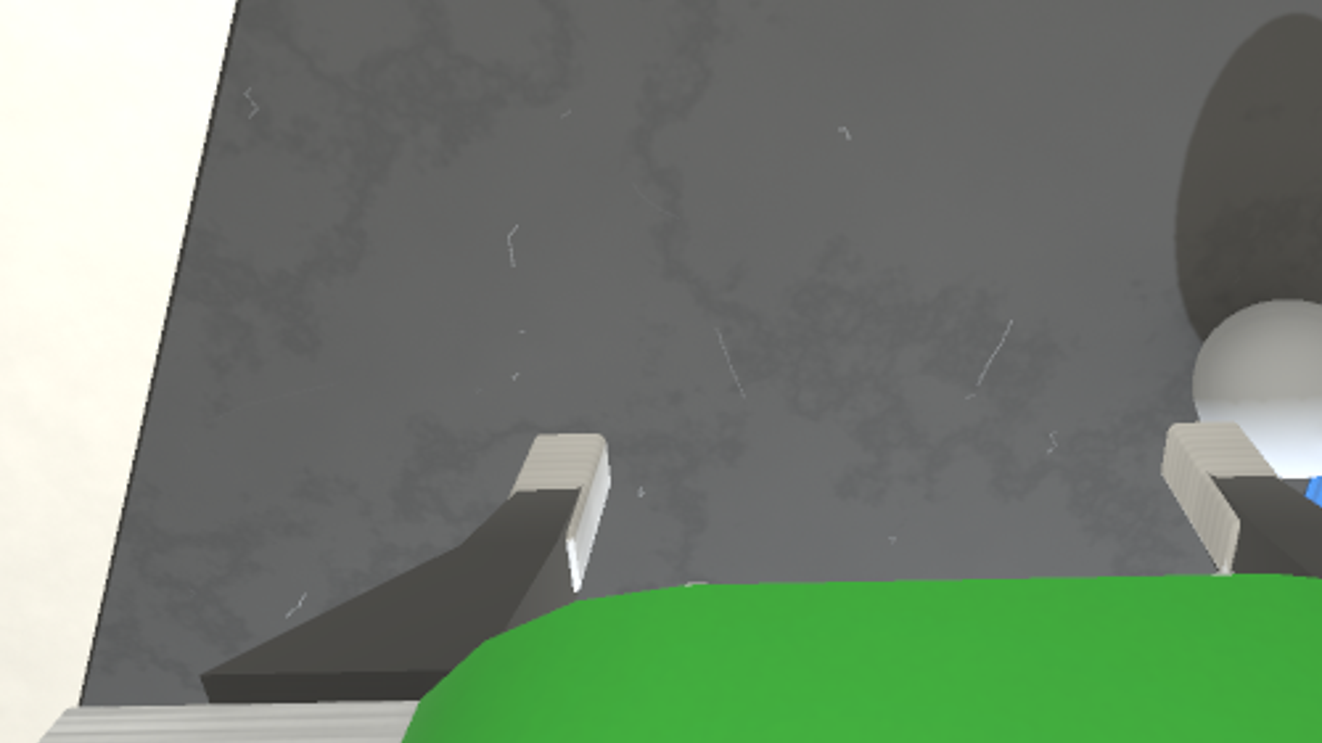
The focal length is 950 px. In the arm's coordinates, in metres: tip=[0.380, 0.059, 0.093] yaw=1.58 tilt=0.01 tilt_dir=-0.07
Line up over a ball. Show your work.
Ball: pixel (1294, 384)
Going straight down, the gripper lands at: (844, 174)
Offset right in the image ~ 0.091 m
Offset up in the image ~ -0.035 m
Image right, in the arm's axes = (cos(yaw), sin(yaw)) = (cos(1.58), sin(1.58)) = (-0.009, 1.000)
Image up, in the arm's axes = (-sin(yaw), cos(yaw)) = (-1.000, -0.009)
Move = offset right * image right + offset up * image up = 0.091 * (-0.009, 1.000) + (-0.035) * (-1.000, -0.009) = (0.034, 0.091) m
Target = tip + move = (0.380, 0.059) + (0.034, 0.091) = (0.414, 0.150) m
Distance to move = sqrt(0.034**2 + 0.091**2) = 0.097 m
Lined up before moving (within 0.02 m)? 0.097 >= 0.02, so no
